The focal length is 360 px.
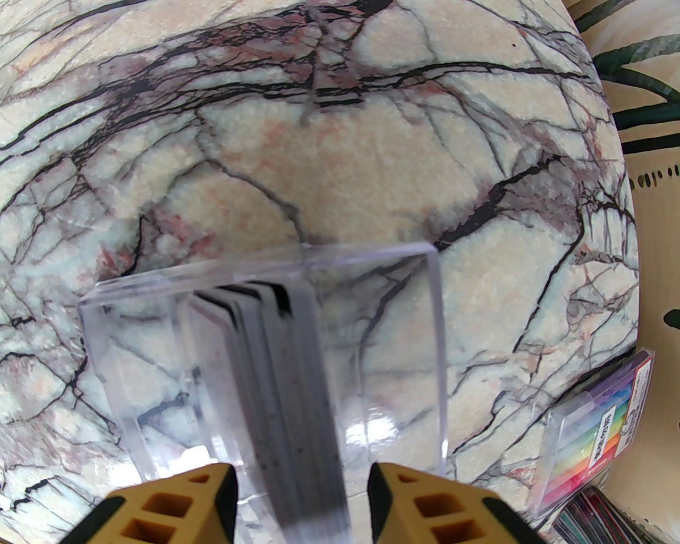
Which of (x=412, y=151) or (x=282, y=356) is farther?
(x=412, y=151)

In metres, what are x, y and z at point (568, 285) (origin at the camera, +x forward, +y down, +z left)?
(0.162, 0.006, -0.150)

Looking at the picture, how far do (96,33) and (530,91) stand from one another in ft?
0.77

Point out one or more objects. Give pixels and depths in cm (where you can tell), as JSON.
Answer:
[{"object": "credit cards", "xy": [297, 372], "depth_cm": 8.3}, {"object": "clear plastic box", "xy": [404, 340]}]

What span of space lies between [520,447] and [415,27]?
24.5cm

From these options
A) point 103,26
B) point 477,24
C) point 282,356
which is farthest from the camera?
point 477,24

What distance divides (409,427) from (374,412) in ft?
0.07

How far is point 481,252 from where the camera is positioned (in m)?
0.15

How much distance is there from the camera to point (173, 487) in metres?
0.07

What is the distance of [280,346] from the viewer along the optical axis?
82 millimetres

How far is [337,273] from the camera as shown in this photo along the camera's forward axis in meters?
0.14

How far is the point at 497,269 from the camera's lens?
0.15 meters

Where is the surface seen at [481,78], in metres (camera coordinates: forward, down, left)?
(0.144, -0.101, -0.089)

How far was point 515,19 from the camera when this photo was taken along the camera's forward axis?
143mm

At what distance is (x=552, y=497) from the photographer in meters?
0.17

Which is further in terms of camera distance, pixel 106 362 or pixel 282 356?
pixel 106 362

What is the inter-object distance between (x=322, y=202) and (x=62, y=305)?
12.4cm

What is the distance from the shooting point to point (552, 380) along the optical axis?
6.57 inches
